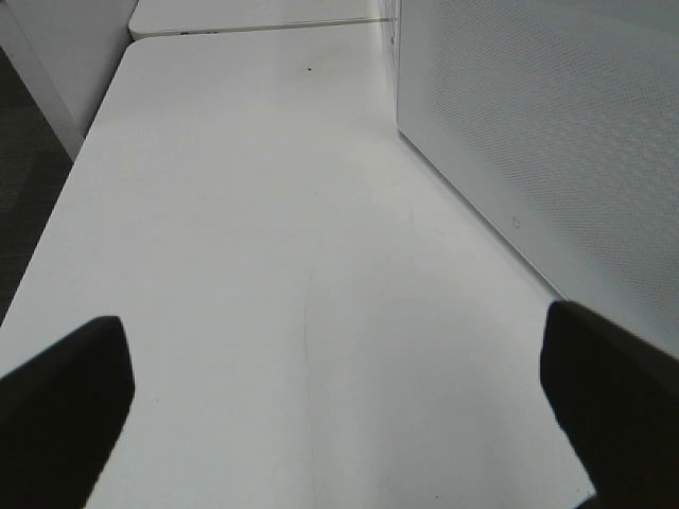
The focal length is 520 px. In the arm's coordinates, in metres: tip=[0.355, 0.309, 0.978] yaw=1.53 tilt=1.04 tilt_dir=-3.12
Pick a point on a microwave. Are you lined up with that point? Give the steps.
Microwave: pixel (553, 137)
Spot straight below the gripper: below the picture
Gap right in the picture ≈ 0.129 m
Gap up in the picture ≈ 0.211 m
Picture right, in the arm's axes = (cos(yaw), sin(yaw)) = (cos(1.53), sin(1.53)) = (0.041, 0.999)
Picture up, in the arm's axes = (-sin(yaw), cos(yaw)) = (-0.999, 0.041)
Move = gap right × picture right + gap up × picture up = 0.129 × (0.041, 0.999) + 0.211 × (-0.999, 0.041) = (-0.206, 0.138) m
Target = tip + move = (0.355, 0.309) + (-0.206, 0.138) = (0.149, 0.447) m
Length of the move = √((-0.206)² + 0.138²) = 0.248 m
Lined up (within 0.02 m)? 0.248 ≥ 0.02, so no
